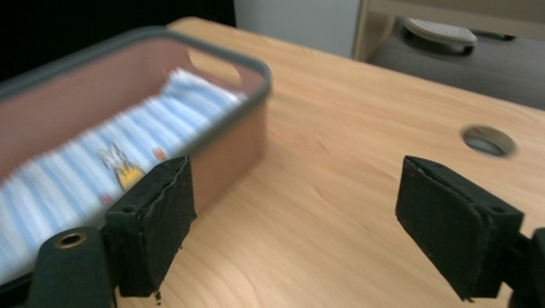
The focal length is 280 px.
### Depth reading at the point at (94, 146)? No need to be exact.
28 centimetres

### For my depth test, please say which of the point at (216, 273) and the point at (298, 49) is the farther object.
the point at (298, 49)

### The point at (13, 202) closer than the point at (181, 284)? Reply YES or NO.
NO

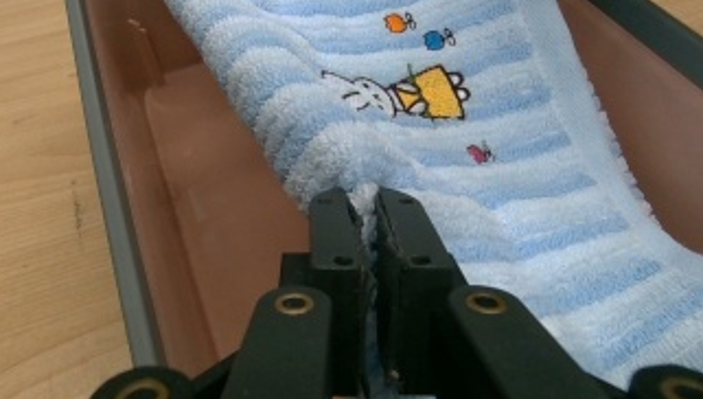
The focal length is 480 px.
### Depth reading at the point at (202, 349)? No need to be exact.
17 centimetres

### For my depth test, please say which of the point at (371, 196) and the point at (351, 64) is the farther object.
the point at (351, 64)

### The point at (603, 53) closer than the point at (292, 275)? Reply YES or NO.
NO

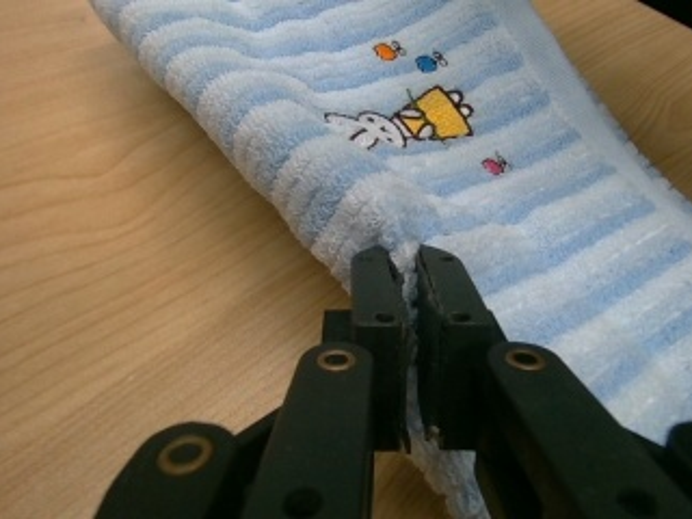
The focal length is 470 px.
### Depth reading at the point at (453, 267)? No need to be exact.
10 centimetres

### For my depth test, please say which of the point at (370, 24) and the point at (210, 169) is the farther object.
the point at (370, 24)

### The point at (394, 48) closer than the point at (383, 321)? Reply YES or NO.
NO

